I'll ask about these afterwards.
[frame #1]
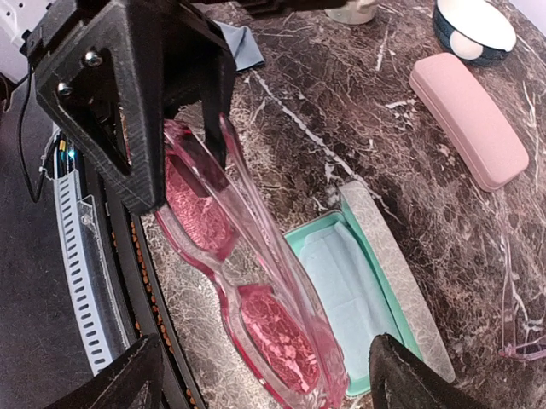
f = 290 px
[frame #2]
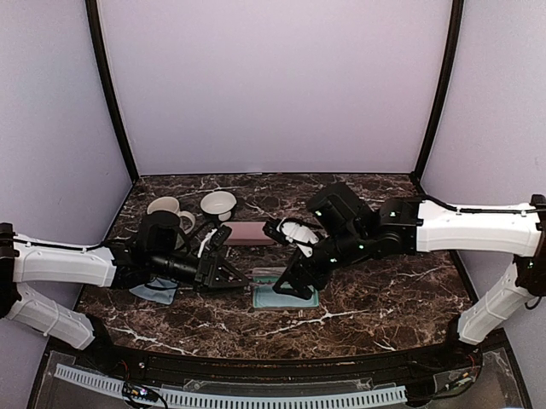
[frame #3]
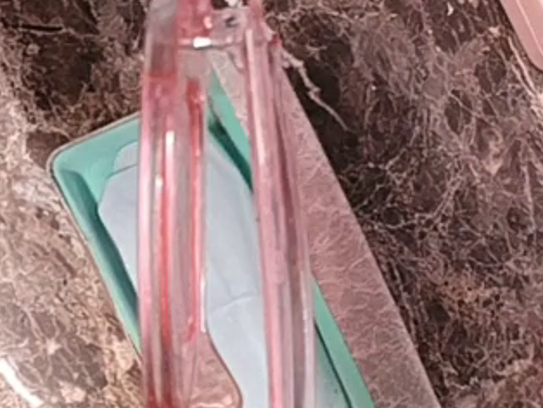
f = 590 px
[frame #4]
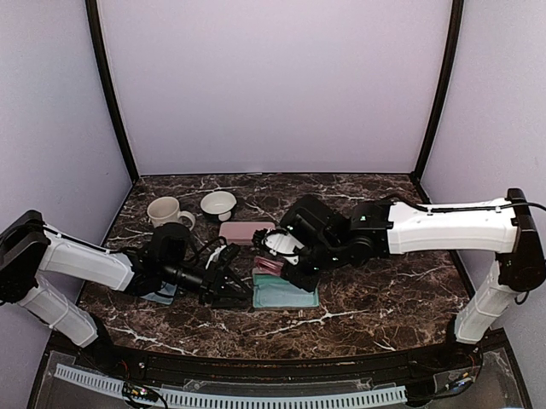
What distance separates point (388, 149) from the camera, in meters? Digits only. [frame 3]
0.246
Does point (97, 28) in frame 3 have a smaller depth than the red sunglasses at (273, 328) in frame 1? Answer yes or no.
No.
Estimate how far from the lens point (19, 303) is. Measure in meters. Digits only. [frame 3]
0.214
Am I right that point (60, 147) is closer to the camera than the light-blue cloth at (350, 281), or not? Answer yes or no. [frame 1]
No.
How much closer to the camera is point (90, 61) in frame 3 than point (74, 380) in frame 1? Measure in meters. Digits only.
0.036
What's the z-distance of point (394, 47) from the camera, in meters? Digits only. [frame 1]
0.316
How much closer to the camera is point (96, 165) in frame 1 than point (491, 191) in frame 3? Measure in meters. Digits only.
0.152
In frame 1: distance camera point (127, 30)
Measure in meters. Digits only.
0.080
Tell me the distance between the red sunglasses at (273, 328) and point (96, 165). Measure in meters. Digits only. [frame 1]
0.096
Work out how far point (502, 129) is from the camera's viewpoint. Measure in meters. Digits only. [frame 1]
0.231
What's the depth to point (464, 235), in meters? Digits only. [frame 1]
0.242
